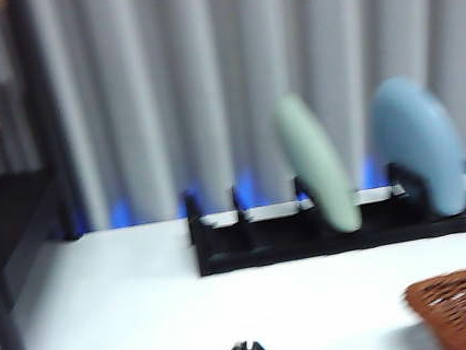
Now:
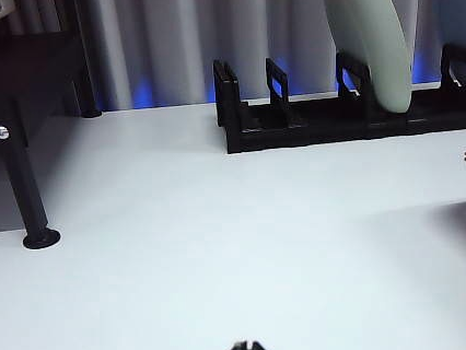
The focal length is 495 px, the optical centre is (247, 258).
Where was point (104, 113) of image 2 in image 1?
[85, 234]
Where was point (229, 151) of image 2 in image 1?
[201, 273]
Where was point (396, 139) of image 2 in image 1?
[351, 254]
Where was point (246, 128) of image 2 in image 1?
[215, 253]
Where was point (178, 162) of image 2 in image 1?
[153, 289]
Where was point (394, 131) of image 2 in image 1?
[349, 246]
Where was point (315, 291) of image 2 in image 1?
out of view
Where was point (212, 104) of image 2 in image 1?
[185, 221]
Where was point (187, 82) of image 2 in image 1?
[160, 199]
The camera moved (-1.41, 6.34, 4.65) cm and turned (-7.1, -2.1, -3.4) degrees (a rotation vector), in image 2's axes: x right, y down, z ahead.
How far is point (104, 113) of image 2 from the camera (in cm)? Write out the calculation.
Same point in image 1: (85, 234)
Lens distortion: small
With the camera's turn undone = (85, 234) rotated by (7.1, 2.1, 3.4) degrees = (106, 163)
Shift in y = 163 - 113 = 50 px
Pixels from centre = 163 - 258 = -95 px
Depth = (focal length * move down - pixels from centre * move ahead) / shift = (495 * 6.34 - (-95) * 4.65) / 50 = (3138.3 - (-441.75)) / 50 = 3580.05 / 50 = 71.6 cm
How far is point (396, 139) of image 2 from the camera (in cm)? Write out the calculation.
Same point in image 1: (351, 254)
Lens distortion: small
With the camera's turn undone = (351, 254) rotated by (7.1, 2.1, 3.4) degrees = (373, 199)
Shift in y = 199 - 139 = 60 px
Pixels from centre = 199 - 258 = -59 px
Depth = (focal length * move down - pixels from centre * move ahead) / shift = (495 * 6.34 - (-59) * 4.65) / 60 = (3138.3 - (-274.35)) / 60 = 3412.65 / 60 = 56.9 cm
